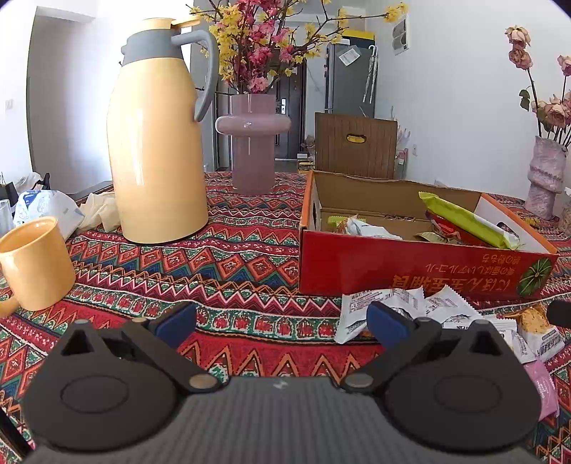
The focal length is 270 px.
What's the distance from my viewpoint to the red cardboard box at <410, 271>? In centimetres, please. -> 22.2 centimetres
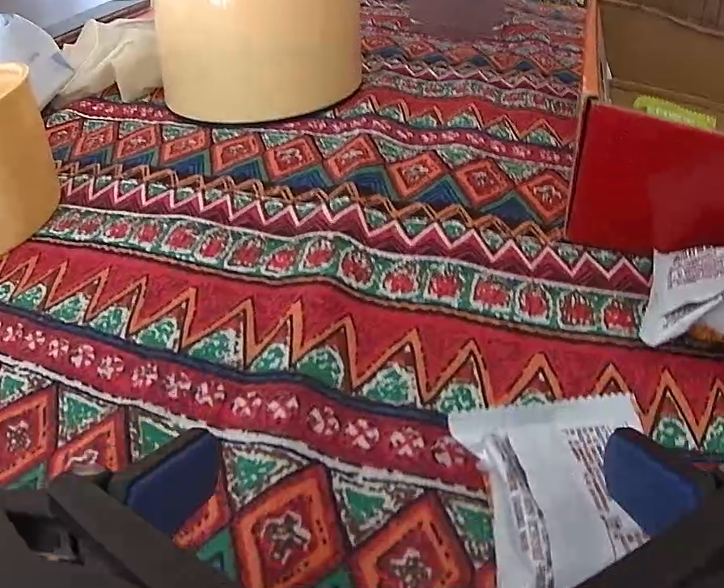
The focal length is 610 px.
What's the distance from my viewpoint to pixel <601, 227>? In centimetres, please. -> 25.0 centimetres
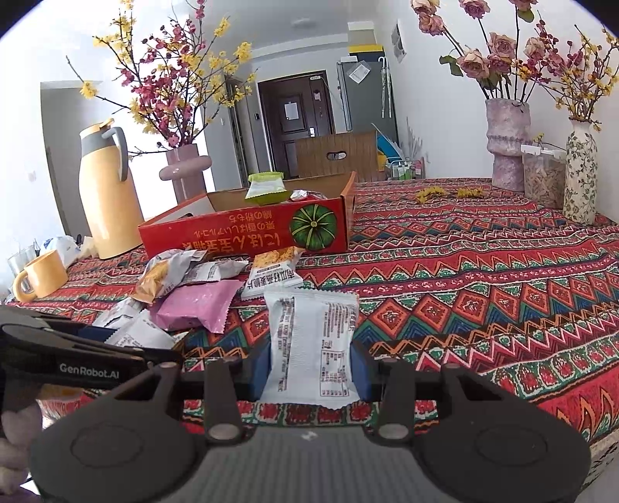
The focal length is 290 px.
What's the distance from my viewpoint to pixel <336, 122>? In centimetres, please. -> 429.2 centimetres
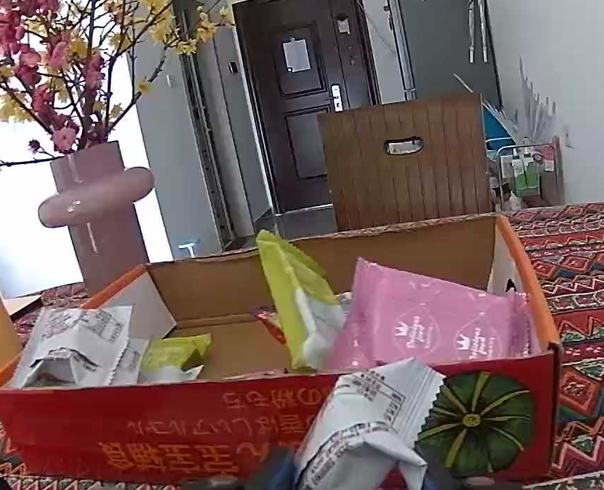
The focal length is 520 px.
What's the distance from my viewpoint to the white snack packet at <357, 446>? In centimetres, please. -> 11.2 centimetres
